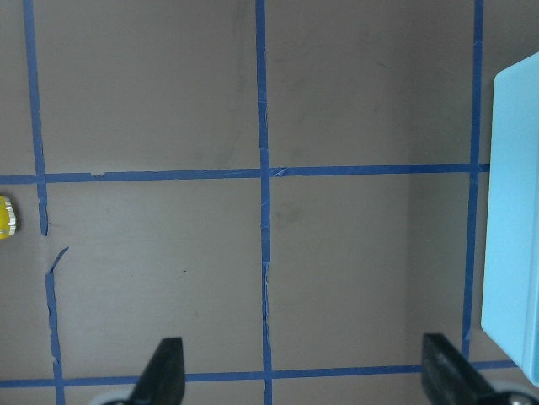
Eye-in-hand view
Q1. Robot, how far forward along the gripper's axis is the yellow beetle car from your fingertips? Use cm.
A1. About 26.3 centimetres.

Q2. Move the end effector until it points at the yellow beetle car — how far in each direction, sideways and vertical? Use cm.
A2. Left by 29.7 centimetres and up by 0.8 centimetres.

